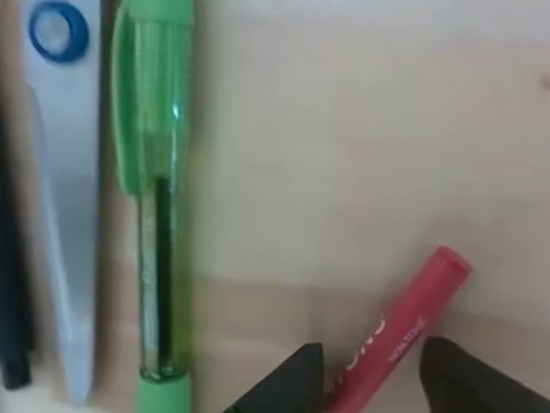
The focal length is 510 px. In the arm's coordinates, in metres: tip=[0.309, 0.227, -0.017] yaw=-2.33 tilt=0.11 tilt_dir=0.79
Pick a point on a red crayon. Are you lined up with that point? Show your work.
Red crayon: pixel (401, 330)
Where the gripper would land: (379, 363)
Offset right in the image ≈ 0.004 m
Offset up in the image ≈ 0.013 m
Image right, in the arm's axes = (cos(yaw), sin(yaw)) = (cos(-2.33), sin(-2.33)) = (-0.688, -0.725)
Image up, in the arm's axes = (-sin(yaw), cos(yaw)) = (0.725, -0.688)
Move = offset right * image right + offset up * image up = 0.004 * (-0.688, -0.725) + 0.013 * (0.725, -0.688) = (0.007, -0.012) m
Target = tip + move = (0.309, 0.227) + (0.007, -0.012) = (0.316, 0.215) m
Distance to move = sqrt(0.007^2 + (-0.012)^2) = 0.014 m
Lined up (within 0.02 m)? 0.014 < 0.02, so yes
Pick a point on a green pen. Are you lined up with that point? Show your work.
Green pen: pixel (156, 195)
Where the gripper would land: (379, 363)
Offset right in the image ≈ -0.042 m
Offset up in the image ≈ 0.037 m
Image right, in the arm's axes = (cos(yaw), sin(yaw)) = (cos(-2.33), sin(-2.33)) = (-0.688, -0.725)
Image up, in the arm's axes = (-sin(yaw), cos(yaw)) = (0.725, -0.688)
Move = offset right * image right + offset up * image up = -0.042 * (-0.688, -0.725) + 0.037 * (0.725, -0.688) = (0.056, 0.005) m
Target = tip + move = (0.309, 0.227) + (0.056, 0.005) = (0.365, 0.232) m
Distance to move = sqrt(0.056^2 + 0.005^2) = 0.056 m
Lined up (within 0.02 m)? 0.056 >= 0.02, so no
